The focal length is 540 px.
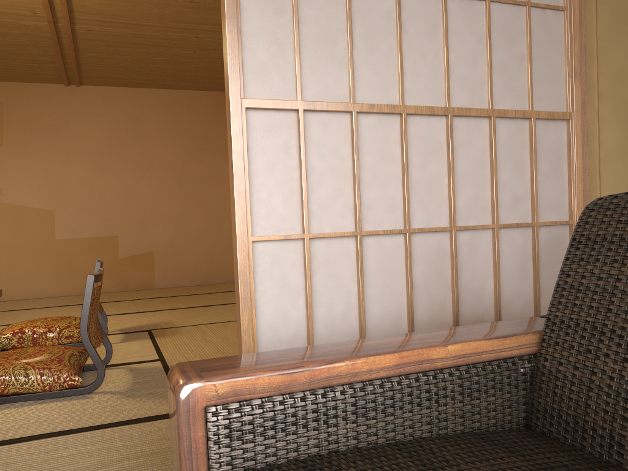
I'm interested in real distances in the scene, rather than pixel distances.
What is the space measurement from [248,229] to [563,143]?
9.43 ft

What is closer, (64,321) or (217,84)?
(64,321)

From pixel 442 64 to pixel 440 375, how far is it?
2.39 metres

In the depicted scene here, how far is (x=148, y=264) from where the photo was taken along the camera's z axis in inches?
268

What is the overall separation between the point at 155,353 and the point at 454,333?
2.63 meters

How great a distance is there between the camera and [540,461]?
29.2 inches

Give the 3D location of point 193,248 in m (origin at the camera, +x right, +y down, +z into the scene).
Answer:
(-1.55, 0.02, 7.00)

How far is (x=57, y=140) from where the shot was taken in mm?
6406

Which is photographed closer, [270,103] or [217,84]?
[270,103]

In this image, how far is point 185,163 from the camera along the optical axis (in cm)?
694

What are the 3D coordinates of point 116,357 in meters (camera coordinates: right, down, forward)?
(-1.16, 0.65, 3.19)

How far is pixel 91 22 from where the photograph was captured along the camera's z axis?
4.58m

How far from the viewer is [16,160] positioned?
20.5 feet

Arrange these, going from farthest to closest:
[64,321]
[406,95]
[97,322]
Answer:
1. [64,321]
2. [406,95]
3. [97,322]

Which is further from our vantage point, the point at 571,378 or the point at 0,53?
the point at 0,53

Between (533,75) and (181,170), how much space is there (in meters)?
4.70

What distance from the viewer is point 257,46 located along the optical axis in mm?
2556

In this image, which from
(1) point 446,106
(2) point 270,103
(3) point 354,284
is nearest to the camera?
(2) point 270,103

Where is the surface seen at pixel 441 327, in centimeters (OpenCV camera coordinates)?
(63, 40, 266)

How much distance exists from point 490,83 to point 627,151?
1.85 ft

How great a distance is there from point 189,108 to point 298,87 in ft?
20.0

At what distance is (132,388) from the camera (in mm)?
2544

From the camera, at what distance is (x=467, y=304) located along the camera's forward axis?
3.03m
